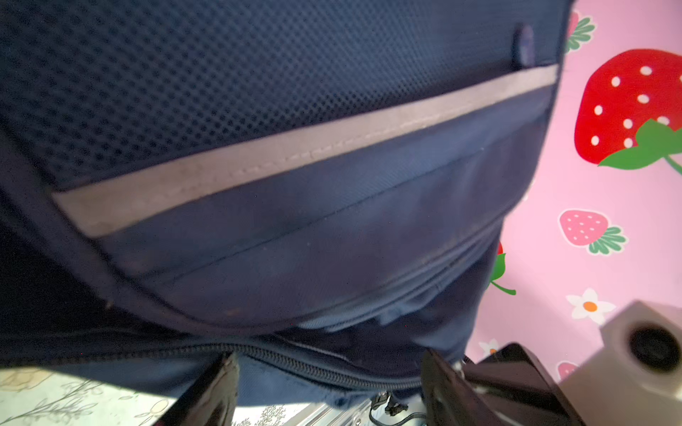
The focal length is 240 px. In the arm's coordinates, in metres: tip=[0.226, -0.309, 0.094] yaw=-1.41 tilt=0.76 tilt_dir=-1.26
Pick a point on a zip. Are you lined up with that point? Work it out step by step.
Zip: pixel (259, 354)
Where the gripper would land if lowered vertically: (302, 334)
Error right in the image: about -0.020 m
Error up in the image: about 0.004 m
Image right, in the arm's axes = (cos(yaw), sin(yaw)) = (cos(-1.41), sin(-1.41)) = (0.160, -0.987)
Image up, in the arm's axes = (-sin(yaw), cos(yaw)) = (0.987, 0.160)
Move = error right * image right + error up * image up = -0.020 * (0.160, -0.987) + 0.004 * (0.987, 0.160) = (0.001, 0.020) m
Target = tip + move = (0.226, -0.309) + (0.001, 0.020) = (0.227, -0.289) m
Distance to move = sqrt(0.001^2 + 0.020^2) = 0.02002 m
Lined up (within 0.02 m)? 0.02002 >= 0.02, so no
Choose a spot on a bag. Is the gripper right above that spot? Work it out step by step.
Bag: pixel (173, 110)
Where the gripper would land if lowered vertically: (302, 334)
Error right in the image: about -0.034 m
Error up in the image: about 0.084 m
Image right, in the arm's axes = (cos(yaw), sin(yaw)) = (cos(-1.41), sin(-1.41)) = (0.160, -0.987)
Image up, in the arm's axes = (-sin(yaw), cos(yaw)) = (0.987, 0.160)
Move = error right * image right + error up * image up = -0.034 * (0.160, -0.987) + 0.084 * (0.987, 0.160) = (0.077, 0.047) m
Target = tip + move = (0.226, -0.309) + (0.077, 0.047) = (0.303, -0.262) m
Distance to move = sqrt(0.077^2 + 0.047^2) = 0.090 m
Lined up (within 0.02 m)? 0.090 >= 0.02, so no
